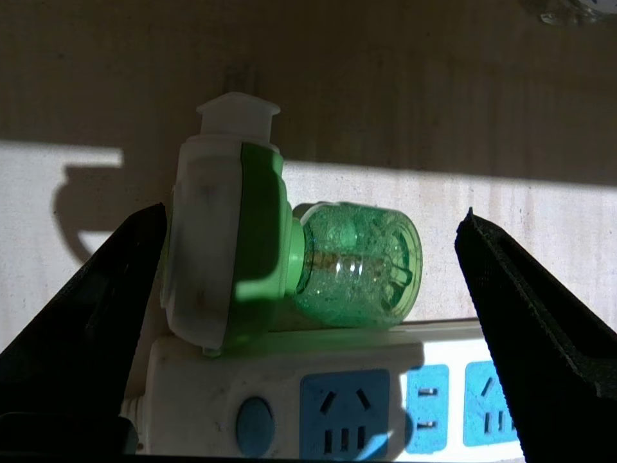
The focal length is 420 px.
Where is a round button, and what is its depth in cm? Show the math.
Pixel: (254, 424)
Edge pixels: (235, 426), (274, 426)
Size in the image = 274 - 235 = 39 px
Actual size ≈ 1.3 cm
Depth = focal length × actual size / size in the image = 420 × 1.3 / 39 = 14.0 cm
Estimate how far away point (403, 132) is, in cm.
18.2
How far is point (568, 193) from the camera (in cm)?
20.3
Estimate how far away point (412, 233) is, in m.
0.150
